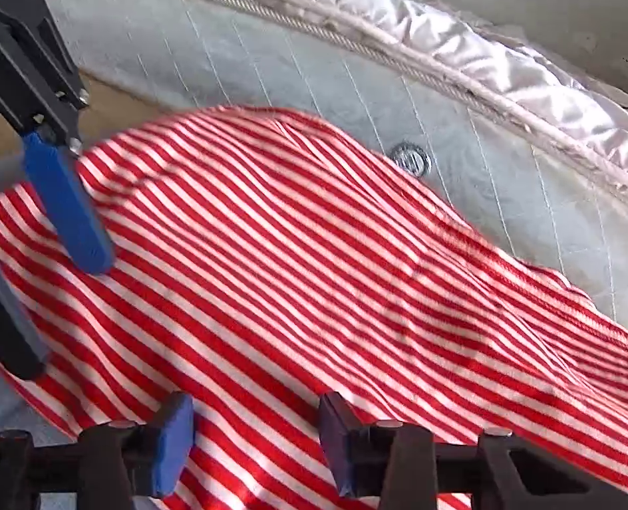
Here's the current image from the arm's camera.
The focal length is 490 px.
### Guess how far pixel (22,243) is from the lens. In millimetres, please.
182 millimetres or so.

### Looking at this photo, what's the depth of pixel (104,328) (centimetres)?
Maybe 16.7 centimetres.

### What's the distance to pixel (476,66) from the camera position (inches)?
Pixel (476,66) sits about 16.2 inches away.

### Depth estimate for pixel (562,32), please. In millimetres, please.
The camera is 1883 millimetres from pixel (562,32).

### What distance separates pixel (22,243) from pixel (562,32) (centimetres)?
Around 234.5 centimetres, point to point.

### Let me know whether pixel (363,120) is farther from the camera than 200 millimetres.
yep

